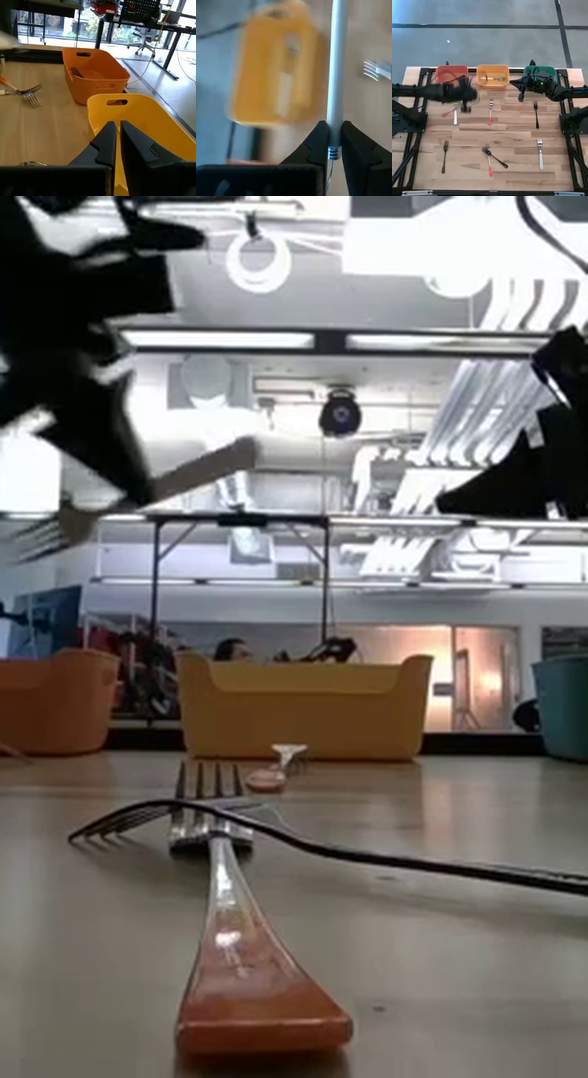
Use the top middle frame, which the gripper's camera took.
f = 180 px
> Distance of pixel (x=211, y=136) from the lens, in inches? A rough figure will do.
Pixel (x=211, y=136) sits about 83 in away.
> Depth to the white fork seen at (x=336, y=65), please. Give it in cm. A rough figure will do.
Roughly 10 cm from the viewpoint.
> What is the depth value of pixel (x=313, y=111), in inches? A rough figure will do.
Depth: 11 in.
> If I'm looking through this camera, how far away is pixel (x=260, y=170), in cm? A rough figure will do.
The depth is 4 cm.
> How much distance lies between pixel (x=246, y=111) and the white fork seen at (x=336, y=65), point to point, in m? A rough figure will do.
The distance is about 0.26 m.
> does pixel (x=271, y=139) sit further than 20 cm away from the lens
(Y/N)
Y.
